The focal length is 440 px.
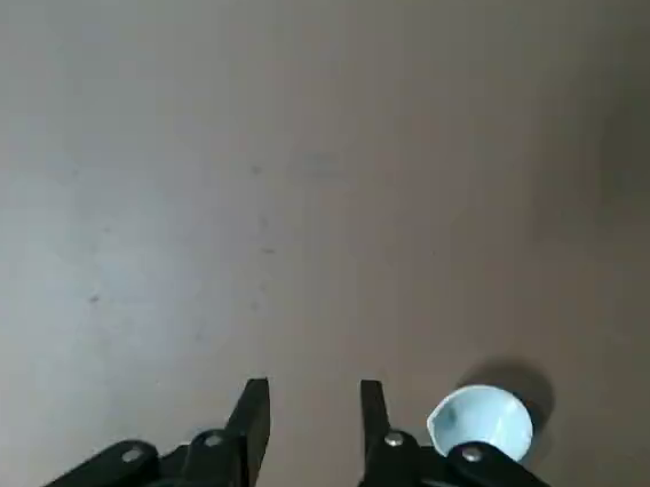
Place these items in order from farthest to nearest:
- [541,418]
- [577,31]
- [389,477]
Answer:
[541,418] → [577,31] → [389,477]

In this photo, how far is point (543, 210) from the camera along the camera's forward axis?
0.904 ft

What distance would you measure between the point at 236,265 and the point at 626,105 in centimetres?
26.8

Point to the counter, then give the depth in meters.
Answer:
(316, 175), 0.293 meters

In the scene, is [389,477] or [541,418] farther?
[541,418]

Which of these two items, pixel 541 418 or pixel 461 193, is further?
pixel 541 418

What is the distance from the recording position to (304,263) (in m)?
0.309

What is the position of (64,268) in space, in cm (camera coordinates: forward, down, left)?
(34.0, 1.9, 19.7)

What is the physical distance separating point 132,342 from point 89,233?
3.49 inches

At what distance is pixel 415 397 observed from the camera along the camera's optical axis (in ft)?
1.051

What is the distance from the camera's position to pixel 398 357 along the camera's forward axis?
1.033ft

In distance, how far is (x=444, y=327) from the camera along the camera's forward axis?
30.4 centimetres

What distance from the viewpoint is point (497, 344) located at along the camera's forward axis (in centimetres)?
30.1

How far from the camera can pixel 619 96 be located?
0.832ft

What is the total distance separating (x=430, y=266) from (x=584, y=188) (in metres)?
0.107

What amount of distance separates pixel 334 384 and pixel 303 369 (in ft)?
0.083

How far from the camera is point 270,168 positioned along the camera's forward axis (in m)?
0.297

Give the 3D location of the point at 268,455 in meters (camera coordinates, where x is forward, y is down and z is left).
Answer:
(0.352, 0.169, 0.045)
